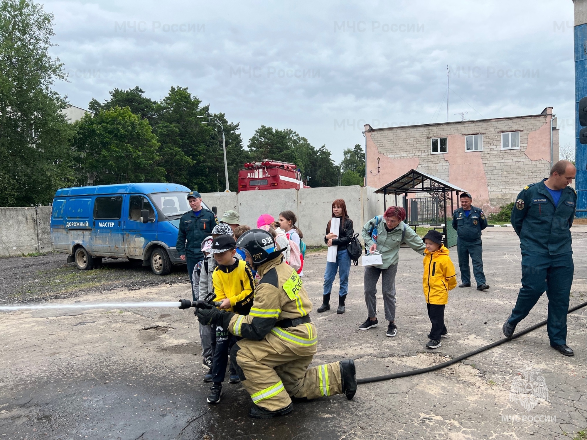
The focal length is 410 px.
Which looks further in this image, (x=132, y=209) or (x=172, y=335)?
(x=132, y=209)

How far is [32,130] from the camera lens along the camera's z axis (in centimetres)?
2555

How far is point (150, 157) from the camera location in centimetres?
4188

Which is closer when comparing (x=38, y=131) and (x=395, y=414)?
(x=395, y=414)

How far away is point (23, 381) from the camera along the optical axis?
4059 millimetres

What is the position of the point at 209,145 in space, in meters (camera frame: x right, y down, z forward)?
(-11.96, -10.62, 58.00)

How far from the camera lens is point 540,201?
4.42m

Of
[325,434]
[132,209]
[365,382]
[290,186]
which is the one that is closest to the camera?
[325,434]

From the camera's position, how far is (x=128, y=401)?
11.6ft

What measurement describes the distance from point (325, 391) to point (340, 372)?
0.66 feet

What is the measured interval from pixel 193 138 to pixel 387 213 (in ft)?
169

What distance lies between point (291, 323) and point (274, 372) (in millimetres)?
402

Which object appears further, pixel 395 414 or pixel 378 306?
pixel 378 306

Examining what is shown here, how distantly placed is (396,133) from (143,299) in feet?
92.4

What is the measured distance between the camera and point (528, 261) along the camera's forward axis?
14.5 feet

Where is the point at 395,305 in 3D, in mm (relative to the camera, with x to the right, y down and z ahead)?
(1303, 1093, 5227)

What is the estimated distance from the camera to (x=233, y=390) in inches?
147

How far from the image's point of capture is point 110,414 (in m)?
3.31

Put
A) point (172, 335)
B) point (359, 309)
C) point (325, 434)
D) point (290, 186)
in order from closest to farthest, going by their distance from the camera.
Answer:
point (325, 434) → point (172, 335) → point (359, 309) → point (290, 186)

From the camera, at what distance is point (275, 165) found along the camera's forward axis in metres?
21.0

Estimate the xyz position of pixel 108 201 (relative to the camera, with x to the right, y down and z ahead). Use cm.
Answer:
(-510, -50, 1121)

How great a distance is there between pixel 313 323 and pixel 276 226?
146cm

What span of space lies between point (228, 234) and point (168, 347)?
6.43 ft
